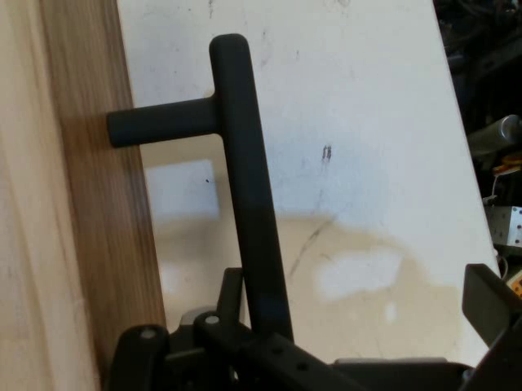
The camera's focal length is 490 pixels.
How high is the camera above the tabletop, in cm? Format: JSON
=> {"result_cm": 25.1}
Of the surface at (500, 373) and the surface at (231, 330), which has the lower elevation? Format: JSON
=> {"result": "surface at (231, 330)"}
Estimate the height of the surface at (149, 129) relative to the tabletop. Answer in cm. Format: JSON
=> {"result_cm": 8.1}
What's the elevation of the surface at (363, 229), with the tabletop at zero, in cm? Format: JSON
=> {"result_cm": 0.0}
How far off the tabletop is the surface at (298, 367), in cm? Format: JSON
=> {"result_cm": 14.8}
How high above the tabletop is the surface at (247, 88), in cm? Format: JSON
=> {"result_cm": 9.2}
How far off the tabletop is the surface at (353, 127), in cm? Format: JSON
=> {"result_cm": 0.0}
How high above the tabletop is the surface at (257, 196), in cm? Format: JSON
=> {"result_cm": 9.1}
